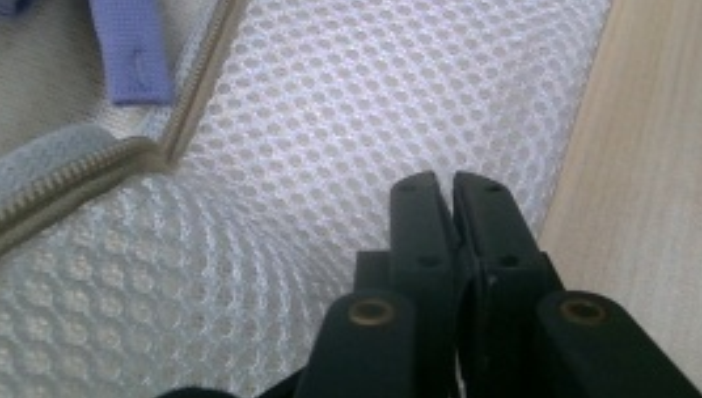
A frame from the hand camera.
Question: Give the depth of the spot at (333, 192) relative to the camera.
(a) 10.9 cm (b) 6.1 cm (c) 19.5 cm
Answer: (a)

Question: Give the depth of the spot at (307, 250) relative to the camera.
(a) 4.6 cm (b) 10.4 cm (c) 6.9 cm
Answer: (b)

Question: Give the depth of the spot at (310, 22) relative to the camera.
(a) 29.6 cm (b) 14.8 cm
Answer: (b)

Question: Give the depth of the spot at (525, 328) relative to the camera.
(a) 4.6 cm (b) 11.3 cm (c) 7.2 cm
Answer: (c)

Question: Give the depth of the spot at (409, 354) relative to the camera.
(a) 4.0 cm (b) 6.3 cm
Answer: (b)

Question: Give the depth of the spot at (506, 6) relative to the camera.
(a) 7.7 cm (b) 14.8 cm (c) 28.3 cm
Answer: (b)

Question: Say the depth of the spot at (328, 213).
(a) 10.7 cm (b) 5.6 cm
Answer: (a)

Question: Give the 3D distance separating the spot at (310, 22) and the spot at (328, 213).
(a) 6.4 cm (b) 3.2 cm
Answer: (a)

